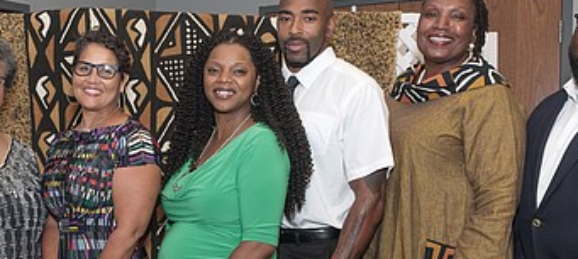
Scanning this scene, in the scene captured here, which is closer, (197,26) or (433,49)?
(433,49)

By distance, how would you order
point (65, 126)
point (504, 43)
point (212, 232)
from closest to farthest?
point (212, 232) < point (65, 126) < point (504, 43)

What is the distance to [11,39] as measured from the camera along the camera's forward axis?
3168 mm

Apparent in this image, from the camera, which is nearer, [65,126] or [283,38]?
[283,38]

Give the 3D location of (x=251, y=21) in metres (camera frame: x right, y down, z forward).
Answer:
(-0.15, -0.44, 3.32)

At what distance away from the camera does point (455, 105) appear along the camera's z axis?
228 centimetres

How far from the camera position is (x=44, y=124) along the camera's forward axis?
3134 mm

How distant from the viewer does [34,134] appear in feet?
10.3

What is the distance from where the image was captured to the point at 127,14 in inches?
125

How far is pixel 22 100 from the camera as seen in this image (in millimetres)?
3171

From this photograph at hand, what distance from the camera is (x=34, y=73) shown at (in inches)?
123

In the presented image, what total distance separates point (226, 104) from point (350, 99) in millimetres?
419

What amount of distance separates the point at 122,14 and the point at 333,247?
139cm

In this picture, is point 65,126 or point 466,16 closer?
point 466,16

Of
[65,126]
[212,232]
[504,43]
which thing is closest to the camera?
[212,232]

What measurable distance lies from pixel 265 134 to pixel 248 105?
5.7 inches

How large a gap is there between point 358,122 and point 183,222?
0.58 metres

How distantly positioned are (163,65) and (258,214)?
4.43 ft

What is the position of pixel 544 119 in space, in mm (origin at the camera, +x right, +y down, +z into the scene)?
(733, -28, 2422)

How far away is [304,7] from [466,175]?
2.26ft

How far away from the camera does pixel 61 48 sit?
10.2 ft

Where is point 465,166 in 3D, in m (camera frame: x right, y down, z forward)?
(0.48, 0.10, 2.27)

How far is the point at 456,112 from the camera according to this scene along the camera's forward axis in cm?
227
